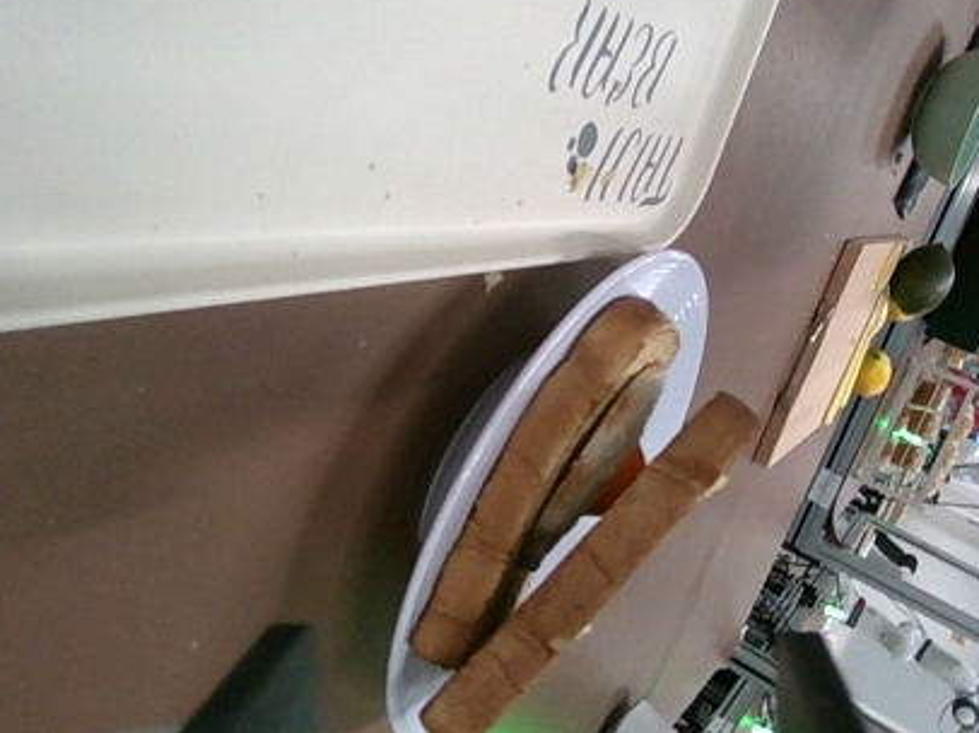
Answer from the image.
Which side should the gripper move toward to increase its distance from the tray at (215, 27)?
Answer: right
Destination is the slice. Moving the tray at (215, 27) there: closer to the camera or farther from the camera?
Answer: farther
Moving the tray at (215, 27) horizontally to reach the plate at (664, 276): right or left?
Answer: right
To close up the space between the gripper and the slice, which way should the gripper move sideways?
Answer: right
